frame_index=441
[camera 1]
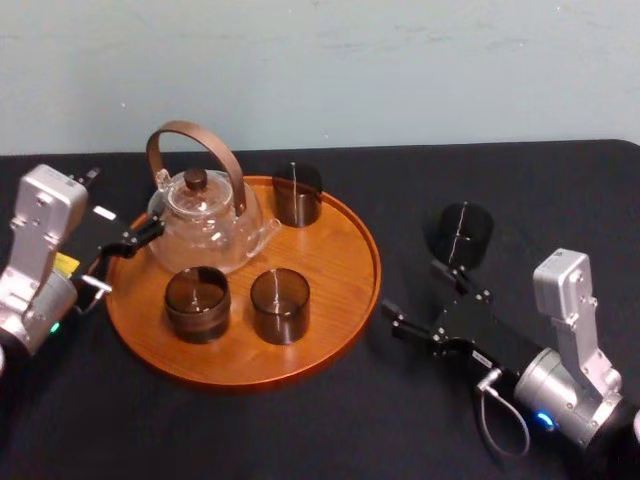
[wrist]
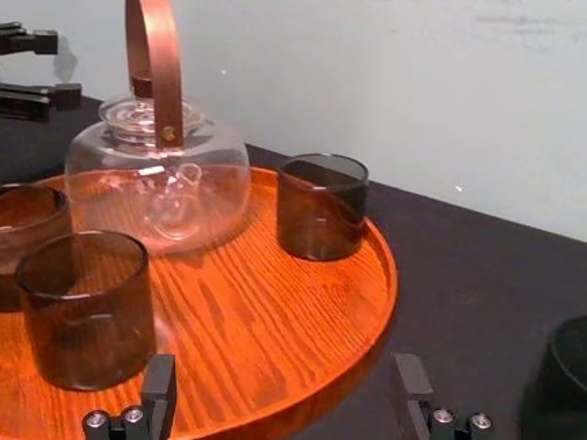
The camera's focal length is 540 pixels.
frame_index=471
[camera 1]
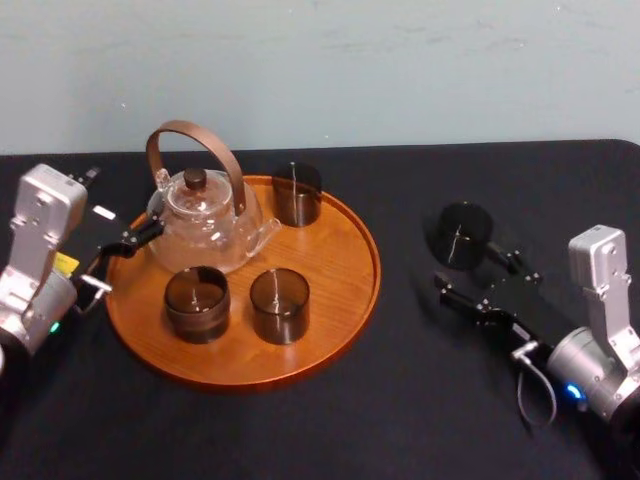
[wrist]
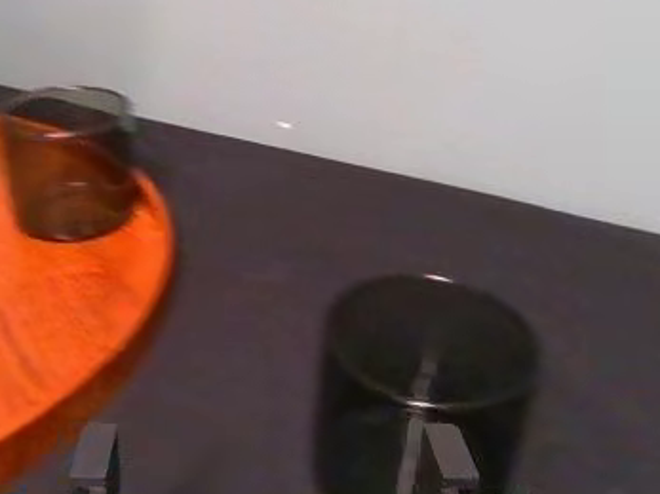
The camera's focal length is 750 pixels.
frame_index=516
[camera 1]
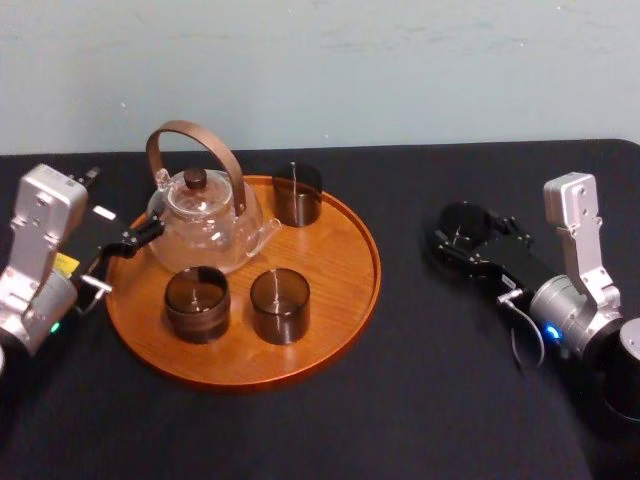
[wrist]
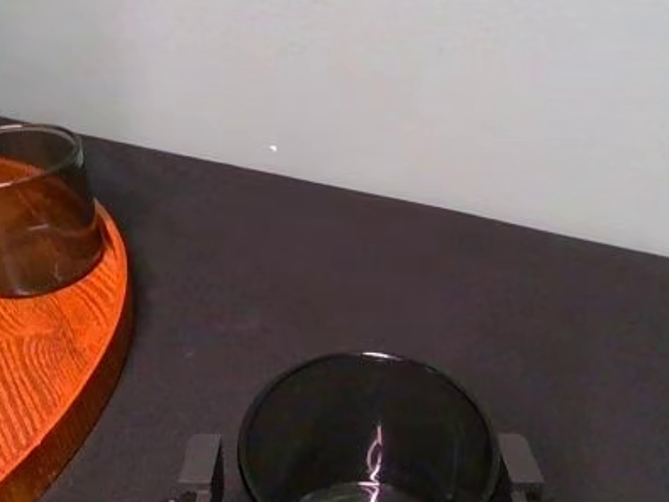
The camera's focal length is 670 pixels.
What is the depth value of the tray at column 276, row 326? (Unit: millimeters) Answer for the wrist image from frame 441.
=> 321 millimetres
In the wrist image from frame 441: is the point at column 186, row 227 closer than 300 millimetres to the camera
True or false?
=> false
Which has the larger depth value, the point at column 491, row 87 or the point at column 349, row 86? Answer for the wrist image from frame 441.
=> the point at column 349, row 86
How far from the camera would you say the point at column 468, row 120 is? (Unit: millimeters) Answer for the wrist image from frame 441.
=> 468 millimetres
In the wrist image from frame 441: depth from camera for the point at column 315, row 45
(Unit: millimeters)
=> 536 millimetres
